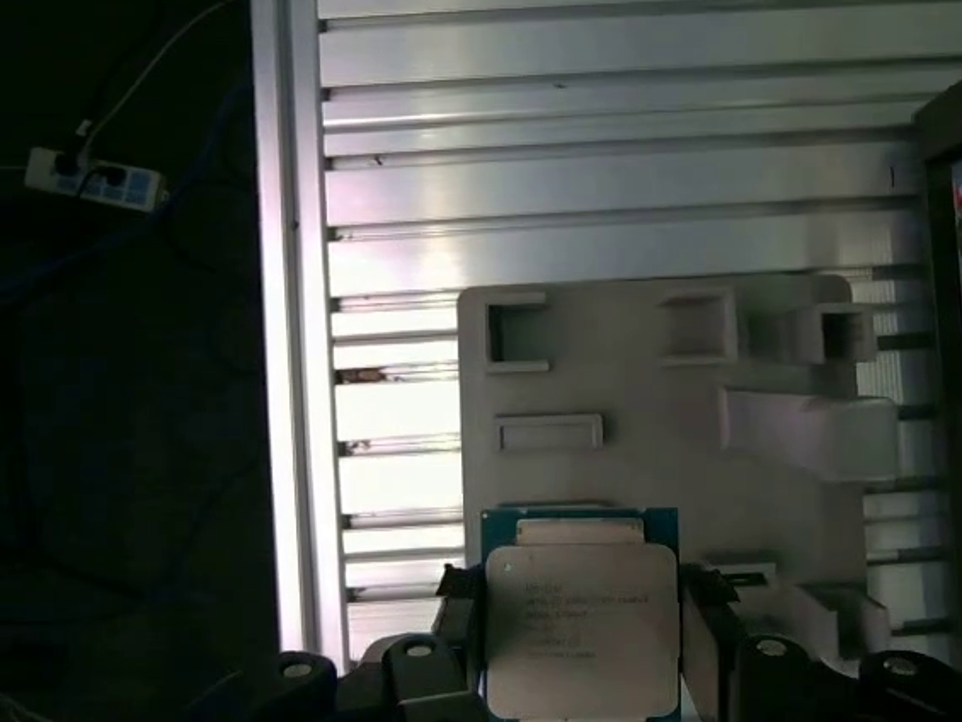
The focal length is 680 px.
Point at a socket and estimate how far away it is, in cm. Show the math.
Pixel: (140, 193)
Endpoints: (28, 166), (165, 195)
Span in the image = √((165 − 28)² + (195 − 166)²) = 140 px
Actual span ≈ 24.1 cm
Depth = focal length × actual span ÷ span in the image = 680 × 24.1 ÷ 140 = 117.1 cm
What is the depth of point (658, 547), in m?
0.146
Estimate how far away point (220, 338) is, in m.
1.186
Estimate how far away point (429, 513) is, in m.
0.368
